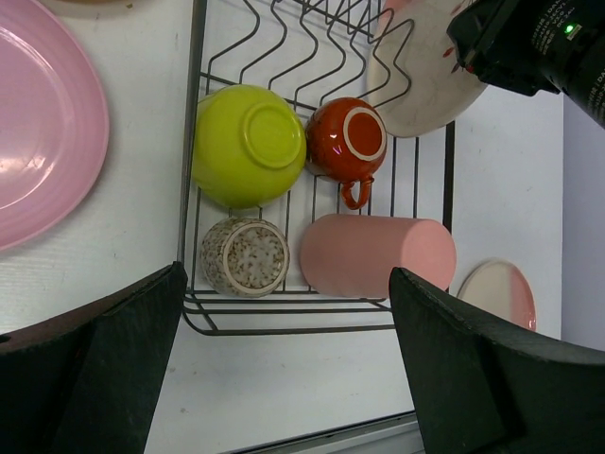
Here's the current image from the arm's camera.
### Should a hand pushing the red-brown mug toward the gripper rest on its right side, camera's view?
Yes.

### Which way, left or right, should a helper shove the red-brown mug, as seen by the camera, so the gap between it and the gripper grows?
Right.

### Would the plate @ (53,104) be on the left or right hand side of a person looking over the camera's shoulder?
Left.

